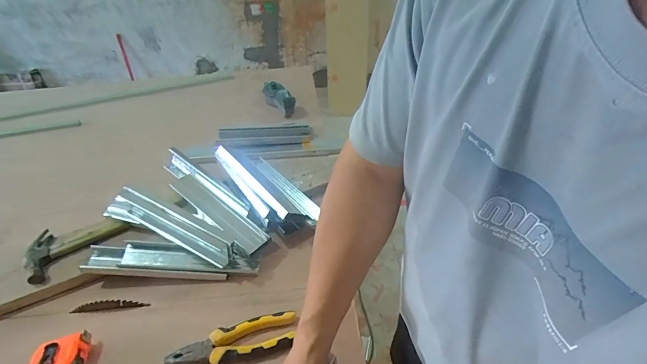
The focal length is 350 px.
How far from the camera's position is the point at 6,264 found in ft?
2.064

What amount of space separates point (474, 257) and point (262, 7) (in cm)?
251.3

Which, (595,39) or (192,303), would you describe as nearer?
(595,39)

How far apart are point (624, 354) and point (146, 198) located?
649mm

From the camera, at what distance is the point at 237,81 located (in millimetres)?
1179

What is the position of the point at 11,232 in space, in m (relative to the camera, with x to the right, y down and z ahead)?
(-0.632, 0.101, 0.707)

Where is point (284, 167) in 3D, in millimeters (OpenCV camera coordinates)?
(-90, -33, 814)

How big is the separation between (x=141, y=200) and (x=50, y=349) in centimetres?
25.0

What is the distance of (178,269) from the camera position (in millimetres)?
608

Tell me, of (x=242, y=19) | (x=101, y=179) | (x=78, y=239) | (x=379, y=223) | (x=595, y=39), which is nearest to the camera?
(x=595, y=39)

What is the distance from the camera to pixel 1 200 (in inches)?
29.68

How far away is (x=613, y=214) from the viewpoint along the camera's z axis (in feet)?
0.557

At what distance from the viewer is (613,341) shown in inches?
7.21

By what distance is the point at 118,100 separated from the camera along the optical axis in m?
1.059

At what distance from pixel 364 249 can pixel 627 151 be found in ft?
0.932

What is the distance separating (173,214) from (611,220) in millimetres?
589

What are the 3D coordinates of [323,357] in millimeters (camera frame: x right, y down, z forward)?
(0, 205, 408)

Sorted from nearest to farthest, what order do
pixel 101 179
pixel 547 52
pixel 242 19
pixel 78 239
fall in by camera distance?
pixel 547 52, pixel 78 239, pixel 101 179, pixel 242 19

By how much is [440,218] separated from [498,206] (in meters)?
0.068

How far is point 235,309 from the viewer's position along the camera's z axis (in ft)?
1.910

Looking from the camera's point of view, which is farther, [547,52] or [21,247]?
[21,247]

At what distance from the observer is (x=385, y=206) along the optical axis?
0.403 m

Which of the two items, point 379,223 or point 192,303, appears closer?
point 379,223
